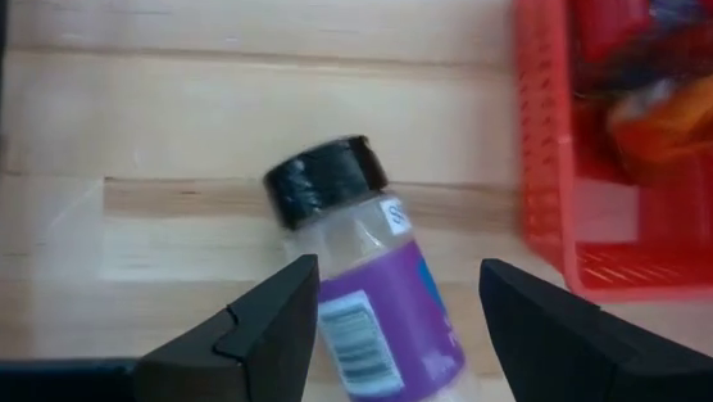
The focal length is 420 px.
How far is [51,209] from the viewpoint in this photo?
0.588ft

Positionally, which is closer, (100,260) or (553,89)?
(553,89)

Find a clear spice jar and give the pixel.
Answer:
(362,294)

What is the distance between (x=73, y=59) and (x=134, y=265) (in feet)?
0.310

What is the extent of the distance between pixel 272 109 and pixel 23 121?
0.108 metres

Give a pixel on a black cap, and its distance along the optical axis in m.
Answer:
(321,184), 0.143 m

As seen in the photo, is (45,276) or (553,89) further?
(45,276)

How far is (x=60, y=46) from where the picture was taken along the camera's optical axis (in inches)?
7.21

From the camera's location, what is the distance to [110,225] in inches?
7.08

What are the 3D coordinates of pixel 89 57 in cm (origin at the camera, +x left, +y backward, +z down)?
(11.8, -18.3, -6.3)

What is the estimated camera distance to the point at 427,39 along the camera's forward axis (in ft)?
0.626

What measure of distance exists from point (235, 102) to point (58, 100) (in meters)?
0.077

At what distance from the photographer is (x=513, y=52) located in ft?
0.631

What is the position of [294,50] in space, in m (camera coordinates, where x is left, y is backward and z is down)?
(0.028, -0.188, -0.068)

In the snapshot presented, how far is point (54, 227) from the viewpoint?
17.9 centimetres

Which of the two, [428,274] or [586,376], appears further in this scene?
[428,274]

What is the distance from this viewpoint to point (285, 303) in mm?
77

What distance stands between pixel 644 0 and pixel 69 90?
8.91 inches

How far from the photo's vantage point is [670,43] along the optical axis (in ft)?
0.448
